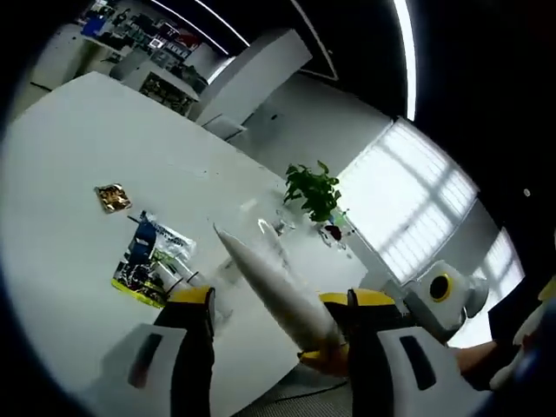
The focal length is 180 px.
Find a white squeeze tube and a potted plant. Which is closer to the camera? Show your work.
White squeeze tube: at (296, 306), depth ≈ 9.3 cm
Potted plant: at (315, 187), depth ≈ 100.8 cm
Comparison: 9.3 < 100.8
Answer: white squeeze tube
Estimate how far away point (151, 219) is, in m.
0.274
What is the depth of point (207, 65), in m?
4.370
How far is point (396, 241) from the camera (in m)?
2.064
